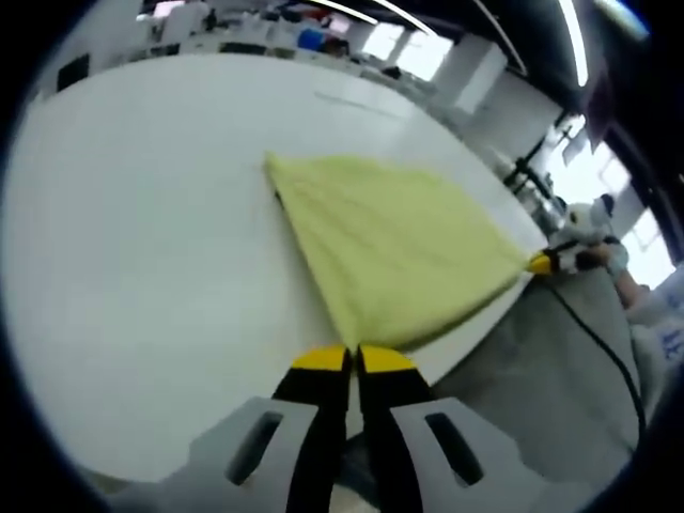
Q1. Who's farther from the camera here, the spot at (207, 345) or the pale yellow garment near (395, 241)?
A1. The pale yellow garment near (395, 241).

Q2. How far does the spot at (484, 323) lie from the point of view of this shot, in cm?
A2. 20.7 cm.

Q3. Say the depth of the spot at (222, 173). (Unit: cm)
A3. 18.2 cm.

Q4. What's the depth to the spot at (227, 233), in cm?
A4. 15.0 cm.

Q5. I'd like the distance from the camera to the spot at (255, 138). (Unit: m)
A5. 0.238 m.

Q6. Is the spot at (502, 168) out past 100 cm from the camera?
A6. Yes.

